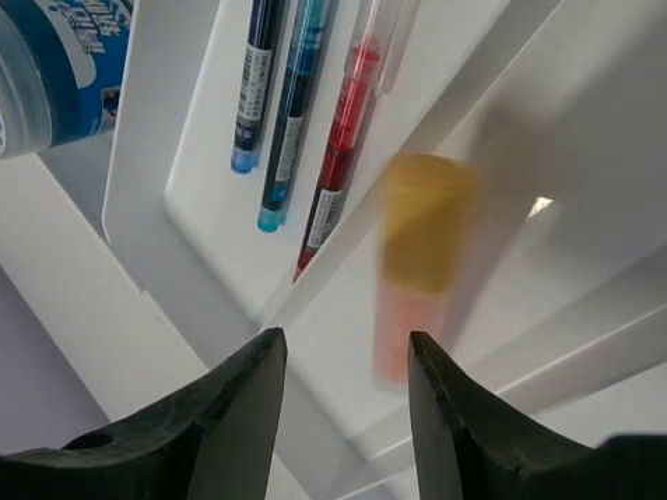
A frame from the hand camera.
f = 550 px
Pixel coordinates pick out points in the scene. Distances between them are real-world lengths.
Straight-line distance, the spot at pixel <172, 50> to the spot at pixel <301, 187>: seven centimetres.
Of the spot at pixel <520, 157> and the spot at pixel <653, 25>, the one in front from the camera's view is the spot at pixel <653, 25>.
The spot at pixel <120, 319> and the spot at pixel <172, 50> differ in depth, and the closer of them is the spot at pixel <172, 50>.
